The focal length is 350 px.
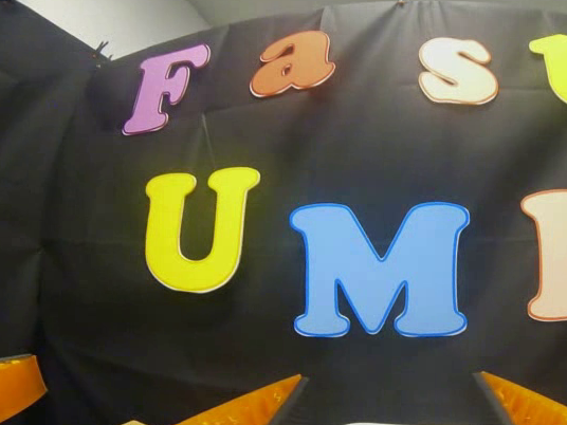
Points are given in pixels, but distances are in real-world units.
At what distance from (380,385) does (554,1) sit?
1.864 meters

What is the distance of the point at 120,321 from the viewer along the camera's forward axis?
0.767 metres

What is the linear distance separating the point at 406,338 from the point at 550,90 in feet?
2.394

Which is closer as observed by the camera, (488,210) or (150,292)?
(488,210)

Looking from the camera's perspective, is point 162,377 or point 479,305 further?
point 162,377

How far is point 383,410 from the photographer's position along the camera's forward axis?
527mm

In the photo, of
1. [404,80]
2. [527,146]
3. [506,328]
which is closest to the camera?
[506,328]

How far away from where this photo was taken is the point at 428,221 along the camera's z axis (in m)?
0.580

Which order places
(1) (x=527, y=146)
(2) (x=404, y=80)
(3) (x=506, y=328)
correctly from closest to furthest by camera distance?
(3) (x=506, y=328) → (1) (x=527, y=146) → (2) (x=404, y=80)

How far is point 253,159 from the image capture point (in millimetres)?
737

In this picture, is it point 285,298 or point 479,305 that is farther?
point 285,298

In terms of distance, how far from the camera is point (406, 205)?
1.982ft

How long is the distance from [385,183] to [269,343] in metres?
0.429

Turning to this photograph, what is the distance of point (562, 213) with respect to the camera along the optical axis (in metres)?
0.492

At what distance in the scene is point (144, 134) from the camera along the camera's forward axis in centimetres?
85.4

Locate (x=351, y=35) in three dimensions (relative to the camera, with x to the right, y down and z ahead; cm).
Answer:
(13.6, -53.3, 76.8)

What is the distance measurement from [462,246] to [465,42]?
1.967 ft

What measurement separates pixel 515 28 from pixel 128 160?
113.4 centimetres

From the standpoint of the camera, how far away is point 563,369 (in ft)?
1.351

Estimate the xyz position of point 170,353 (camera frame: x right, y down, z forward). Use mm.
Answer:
(-293, 354, 703)

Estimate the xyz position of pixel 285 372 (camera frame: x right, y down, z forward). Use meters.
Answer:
(-0.018, 0.358, 0.610)

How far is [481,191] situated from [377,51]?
0.475 metres

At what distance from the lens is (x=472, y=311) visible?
0.515 m
